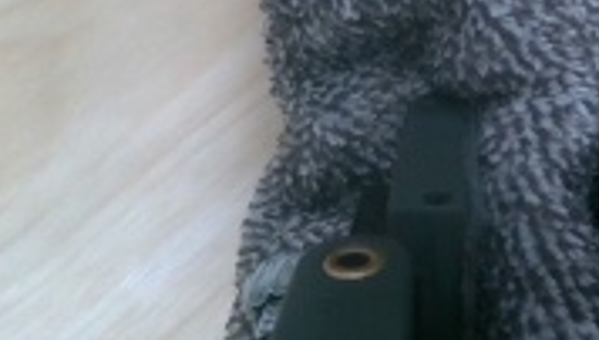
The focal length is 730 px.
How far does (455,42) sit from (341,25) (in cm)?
1.6

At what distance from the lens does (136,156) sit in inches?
6.16

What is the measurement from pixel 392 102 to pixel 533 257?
27 mm

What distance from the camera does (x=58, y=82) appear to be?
0.160 meters

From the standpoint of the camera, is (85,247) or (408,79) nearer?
(408,79)

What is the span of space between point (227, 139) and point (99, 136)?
0.080ft

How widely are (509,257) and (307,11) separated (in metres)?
0.041

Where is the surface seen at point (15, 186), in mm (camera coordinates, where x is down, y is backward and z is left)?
(3, -153, 52)

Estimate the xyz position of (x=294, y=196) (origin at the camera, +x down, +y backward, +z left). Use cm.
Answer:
(0.3, -9.9, 0.0)

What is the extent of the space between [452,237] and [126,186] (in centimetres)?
9.8

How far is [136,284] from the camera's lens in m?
0.148

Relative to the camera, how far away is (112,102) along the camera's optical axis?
160 millimetres

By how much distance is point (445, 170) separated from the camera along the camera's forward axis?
7.3cm

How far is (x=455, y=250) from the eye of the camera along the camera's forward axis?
68 millimetres

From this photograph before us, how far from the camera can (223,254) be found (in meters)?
0.151

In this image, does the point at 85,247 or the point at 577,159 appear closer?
the point at 577,159

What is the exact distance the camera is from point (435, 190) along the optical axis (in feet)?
0.231

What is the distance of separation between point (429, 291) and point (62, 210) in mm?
99

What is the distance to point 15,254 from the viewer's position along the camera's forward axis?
0.149m

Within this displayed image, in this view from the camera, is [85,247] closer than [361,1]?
No

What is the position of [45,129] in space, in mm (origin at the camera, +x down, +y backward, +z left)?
(-8, -157, 48)
